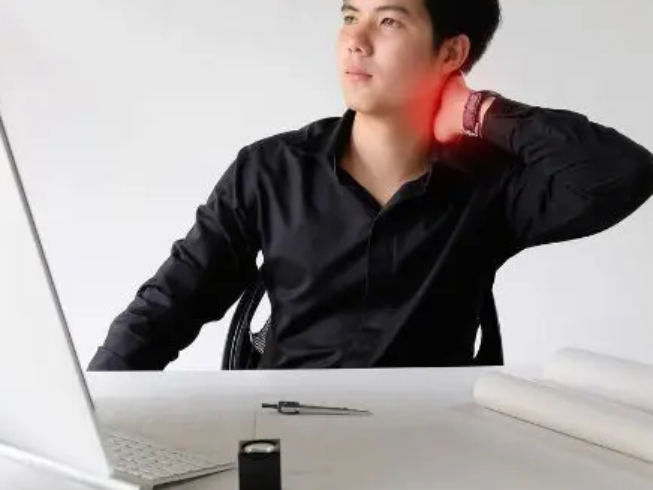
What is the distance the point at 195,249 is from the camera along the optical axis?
6.63ft

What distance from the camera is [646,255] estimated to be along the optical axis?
7.01 feet

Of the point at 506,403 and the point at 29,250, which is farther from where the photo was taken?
the point at 506,403

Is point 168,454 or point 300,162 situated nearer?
point 168,454

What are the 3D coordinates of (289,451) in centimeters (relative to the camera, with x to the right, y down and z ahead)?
(-4, 21, 95)

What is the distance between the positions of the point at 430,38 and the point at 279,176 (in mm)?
420

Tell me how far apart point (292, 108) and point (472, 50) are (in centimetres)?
40

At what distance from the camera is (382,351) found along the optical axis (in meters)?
1.84

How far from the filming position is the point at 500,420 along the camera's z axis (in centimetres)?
108

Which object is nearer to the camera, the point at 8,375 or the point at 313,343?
the point at 8,375

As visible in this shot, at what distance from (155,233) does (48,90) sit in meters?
0.38

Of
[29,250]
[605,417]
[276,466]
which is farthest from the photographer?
[605,417]

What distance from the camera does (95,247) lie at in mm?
2081

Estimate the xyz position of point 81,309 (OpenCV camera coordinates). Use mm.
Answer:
(-532, 140, 2073)

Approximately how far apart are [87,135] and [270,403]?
3.61ft

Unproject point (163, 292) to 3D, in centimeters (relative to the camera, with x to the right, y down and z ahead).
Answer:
(-34, 10, 202)

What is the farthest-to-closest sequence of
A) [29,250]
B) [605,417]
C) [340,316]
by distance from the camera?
[340,316] → [605,417] → [29,250]

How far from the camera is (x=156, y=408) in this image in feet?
3.76

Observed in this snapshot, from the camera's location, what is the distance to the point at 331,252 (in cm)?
190

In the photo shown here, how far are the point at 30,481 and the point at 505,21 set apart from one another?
1539 mm

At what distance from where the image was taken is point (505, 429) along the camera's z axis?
1047 millimetres

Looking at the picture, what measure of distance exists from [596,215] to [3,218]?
1.59 m

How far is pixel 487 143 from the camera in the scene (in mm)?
1970
